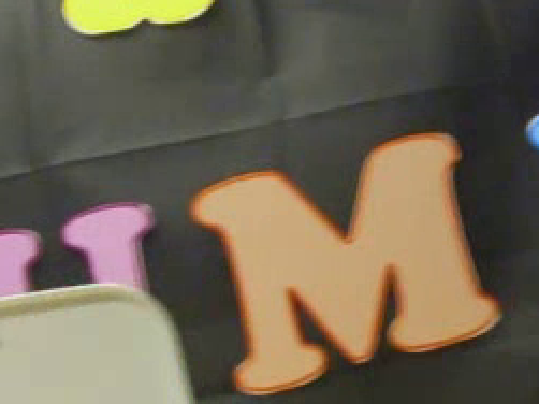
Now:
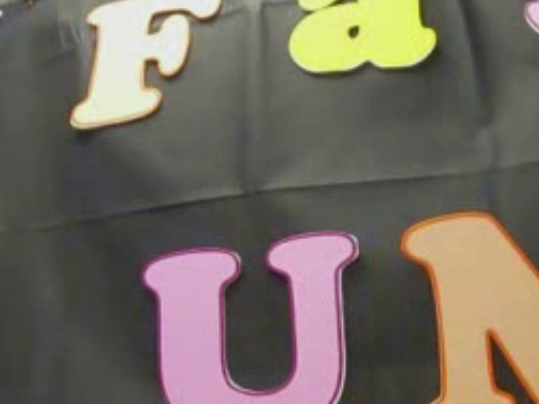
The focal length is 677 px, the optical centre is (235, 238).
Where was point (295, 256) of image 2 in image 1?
[90, 230]
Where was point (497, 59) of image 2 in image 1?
[279, 5]
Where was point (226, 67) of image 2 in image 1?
[2, 36]
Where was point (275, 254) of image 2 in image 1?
[71, 230]
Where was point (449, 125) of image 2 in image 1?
[233, 79]
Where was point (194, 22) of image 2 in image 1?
out of view
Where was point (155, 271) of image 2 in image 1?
out of view
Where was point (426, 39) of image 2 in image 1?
out of view
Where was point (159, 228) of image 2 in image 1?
out of view
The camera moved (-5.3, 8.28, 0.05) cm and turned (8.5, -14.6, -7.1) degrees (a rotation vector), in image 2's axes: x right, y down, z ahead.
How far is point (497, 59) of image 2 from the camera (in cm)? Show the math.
Match in image 1: (279, 5)
Lens distortion: too large to triangulate
Depth by eye ≈ 88.0 cm
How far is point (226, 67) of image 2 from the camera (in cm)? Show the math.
Match in image 1: (2, 36)
Lens distortion: too large to triangulate
Depth by eye ≈ 103.5 cm
